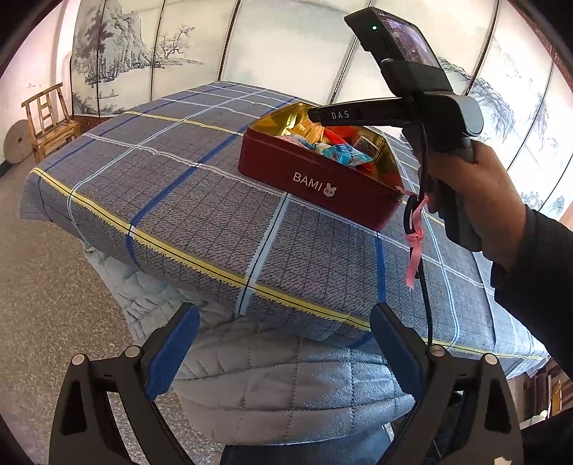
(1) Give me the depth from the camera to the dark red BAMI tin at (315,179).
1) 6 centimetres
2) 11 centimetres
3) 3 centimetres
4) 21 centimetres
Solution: 4
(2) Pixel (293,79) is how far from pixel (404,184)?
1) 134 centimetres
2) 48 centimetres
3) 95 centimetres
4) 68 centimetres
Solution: 4
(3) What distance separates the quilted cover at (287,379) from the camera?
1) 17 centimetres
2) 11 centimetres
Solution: 1
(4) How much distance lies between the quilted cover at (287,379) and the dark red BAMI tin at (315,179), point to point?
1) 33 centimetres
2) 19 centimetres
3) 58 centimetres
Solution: 2
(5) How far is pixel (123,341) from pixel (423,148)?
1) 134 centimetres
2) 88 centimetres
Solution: 2
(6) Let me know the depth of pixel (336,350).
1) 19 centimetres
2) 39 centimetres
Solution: 1
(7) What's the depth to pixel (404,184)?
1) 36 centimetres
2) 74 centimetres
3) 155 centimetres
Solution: 1
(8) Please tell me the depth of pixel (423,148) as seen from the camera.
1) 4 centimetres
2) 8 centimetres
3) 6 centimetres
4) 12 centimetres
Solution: 4
